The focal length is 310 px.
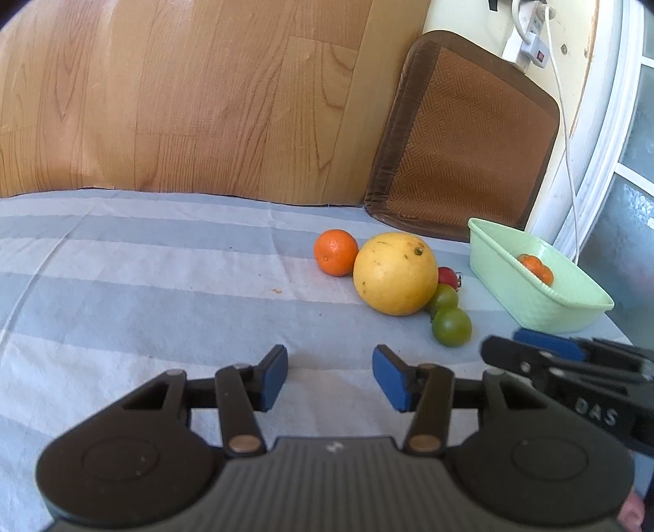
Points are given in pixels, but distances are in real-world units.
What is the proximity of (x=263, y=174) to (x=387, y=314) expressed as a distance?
0.836 ft

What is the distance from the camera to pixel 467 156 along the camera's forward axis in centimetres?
43.7

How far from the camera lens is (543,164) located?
0.48 m

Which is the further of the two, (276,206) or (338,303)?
(276,206)

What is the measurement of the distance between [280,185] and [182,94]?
0.18 meters

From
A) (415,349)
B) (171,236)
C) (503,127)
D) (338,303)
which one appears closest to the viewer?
(415,349)

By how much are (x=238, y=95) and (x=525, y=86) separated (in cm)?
45.9

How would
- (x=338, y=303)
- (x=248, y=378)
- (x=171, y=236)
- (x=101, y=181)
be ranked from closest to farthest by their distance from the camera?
(x=248, y=378), (x=338, y=303), (x=171, y=236), (x=101, y=181)

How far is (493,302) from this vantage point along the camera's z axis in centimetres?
28.9

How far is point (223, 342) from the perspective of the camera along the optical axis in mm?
169

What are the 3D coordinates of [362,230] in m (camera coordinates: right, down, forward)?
(0.033, -0.062, 0.369)

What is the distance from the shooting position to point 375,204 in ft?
1.51

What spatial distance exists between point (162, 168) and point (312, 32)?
0.851 ft

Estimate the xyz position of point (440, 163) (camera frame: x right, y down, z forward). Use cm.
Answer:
(16.5, -18.6, 43.6)

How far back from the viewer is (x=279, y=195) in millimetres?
391

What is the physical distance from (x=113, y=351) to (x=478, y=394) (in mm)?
180

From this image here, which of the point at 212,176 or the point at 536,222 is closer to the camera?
the point at 212,176

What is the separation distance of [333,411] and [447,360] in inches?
3.77

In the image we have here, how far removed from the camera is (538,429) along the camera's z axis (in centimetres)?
5.5

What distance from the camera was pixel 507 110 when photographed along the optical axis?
1.284 ft

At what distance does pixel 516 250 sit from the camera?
1.231ft

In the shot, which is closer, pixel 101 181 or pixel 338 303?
pixel 338 303

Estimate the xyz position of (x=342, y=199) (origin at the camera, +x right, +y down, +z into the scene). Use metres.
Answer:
(0.011, -0.119, 0.433)
